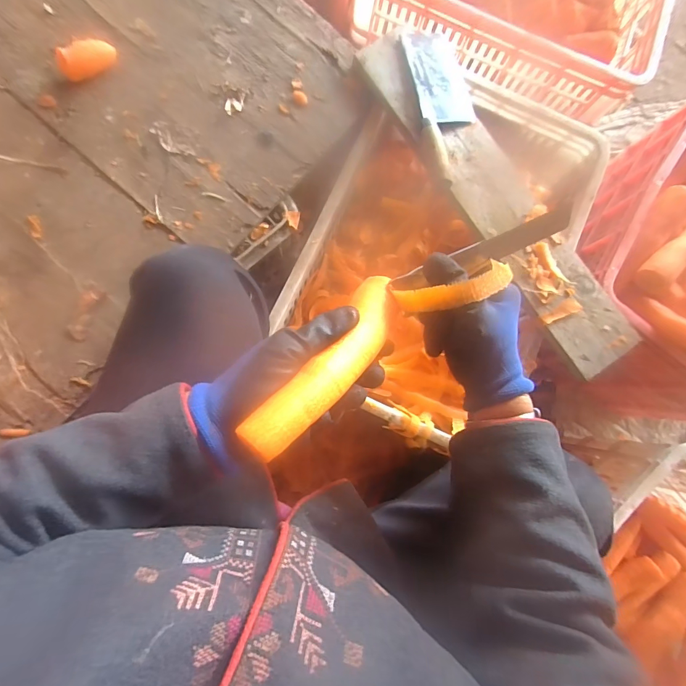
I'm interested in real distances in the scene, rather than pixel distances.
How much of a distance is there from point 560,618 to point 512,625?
31mm

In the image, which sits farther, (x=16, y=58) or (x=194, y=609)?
(x=16, y=58)

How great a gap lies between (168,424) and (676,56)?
1425mm

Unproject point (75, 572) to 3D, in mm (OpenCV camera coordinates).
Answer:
(-129, 110, 186)

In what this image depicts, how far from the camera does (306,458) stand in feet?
2.39

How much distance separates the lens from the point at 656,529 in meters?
0.64

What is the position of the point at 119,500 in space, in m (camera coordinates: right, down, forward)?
(-0.146, 0.103, 0.253)

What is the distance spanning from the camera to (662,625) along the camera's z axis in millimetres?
600

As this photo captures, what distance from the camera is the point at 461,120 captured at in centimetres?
54.2

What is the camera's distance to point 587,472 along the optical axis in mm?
393

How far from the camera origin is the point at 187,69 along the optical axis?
0.53 metres

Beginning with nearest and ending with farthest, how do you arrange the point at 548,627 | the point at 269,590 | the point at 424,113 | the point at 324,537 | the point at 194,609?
the point at 194,609 < the point at 269,590 < the point at 548,627 < the point at 324,537 < the point at 424,113

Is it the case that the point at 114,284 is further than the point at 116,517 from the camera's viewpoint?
Yes

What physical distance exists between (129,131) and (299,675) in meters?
0.61

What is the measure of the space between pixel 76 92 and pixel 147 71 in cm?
9.6

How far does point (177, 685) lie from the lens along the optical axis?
0.17 m

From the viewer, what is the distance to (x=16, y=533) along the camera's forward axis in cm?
23.4

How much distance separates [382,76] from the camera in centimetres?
54.0

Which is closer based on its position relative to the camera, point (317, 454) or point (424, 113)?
point (424, 113)

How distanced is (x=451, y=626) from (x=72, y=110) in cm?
71.4

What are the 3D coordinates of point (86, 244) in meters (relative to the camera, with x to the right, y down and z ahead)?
(-0.327, -0.126, 0.494)

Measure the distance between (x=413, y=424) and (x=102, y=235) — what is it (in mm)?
468

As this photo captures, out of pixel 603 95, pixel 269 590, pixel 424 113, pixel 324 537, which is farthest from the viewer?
pixel 603 95
